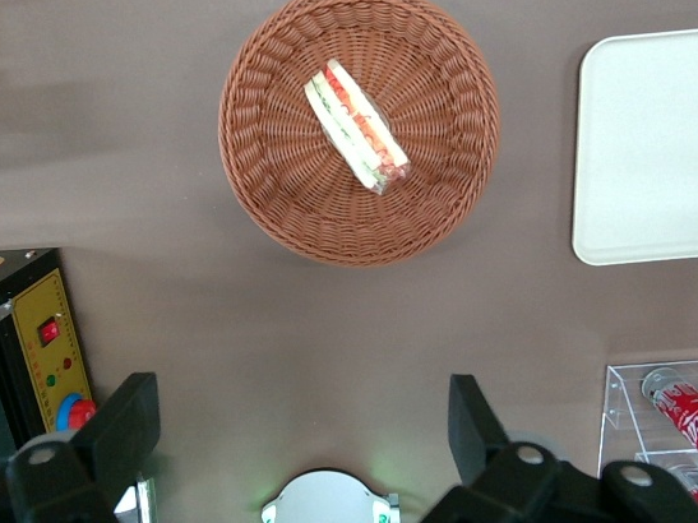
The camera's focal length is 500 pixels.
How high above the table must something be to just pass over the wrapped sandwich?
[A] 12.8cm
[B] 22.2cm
[A] 12.8cm
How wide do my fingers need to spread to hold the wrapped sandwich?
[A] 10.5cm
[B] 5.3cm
[B] 5.3cm
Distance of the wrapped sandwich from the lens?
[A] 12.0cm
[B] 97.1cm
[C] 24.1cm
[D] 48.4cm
[D] 48.4cm
